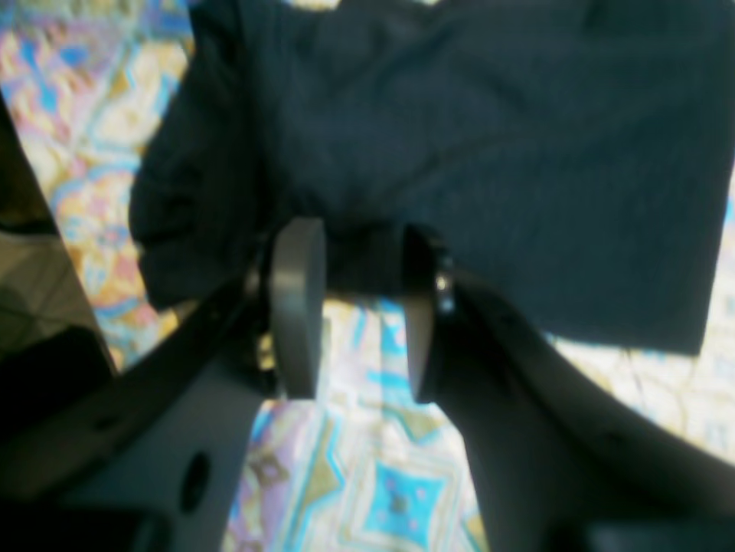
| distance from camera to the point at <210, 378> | 0.072 m |
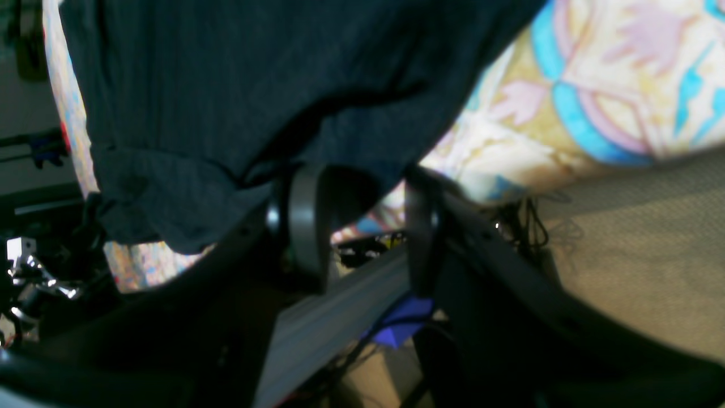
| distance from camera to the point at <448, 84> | 0.095 m |
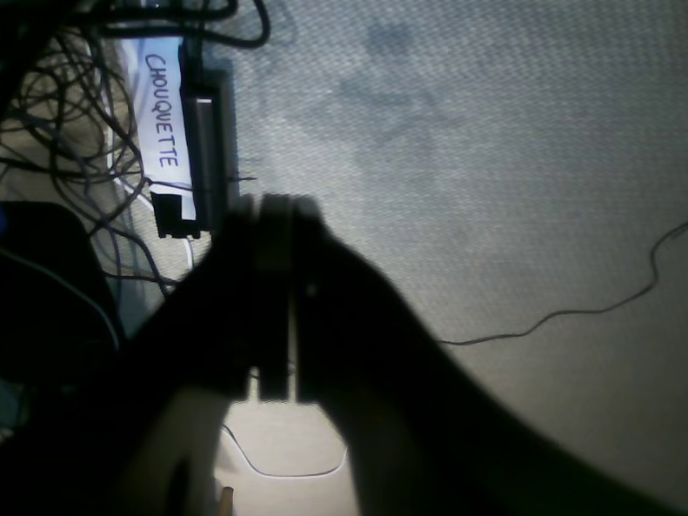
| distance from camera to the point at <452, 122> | 0.622 m |
